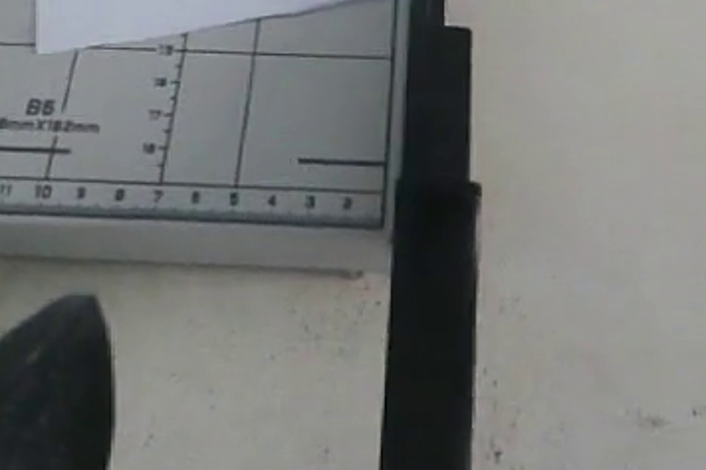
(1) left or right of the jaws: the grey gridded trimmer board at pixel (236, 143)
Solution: Should be left.
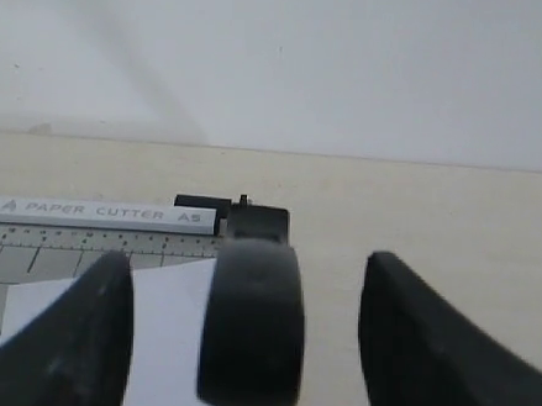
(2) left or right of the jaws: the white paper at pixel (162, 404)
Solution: Should be left.
